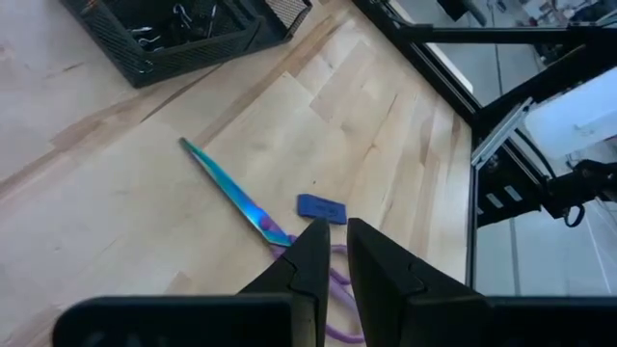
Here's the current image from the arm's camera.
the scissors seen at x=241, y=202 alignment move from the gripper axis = 6 cm to the left, 5 cm down
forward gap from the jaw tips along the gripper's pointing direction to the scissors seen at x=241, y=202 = 12 cm
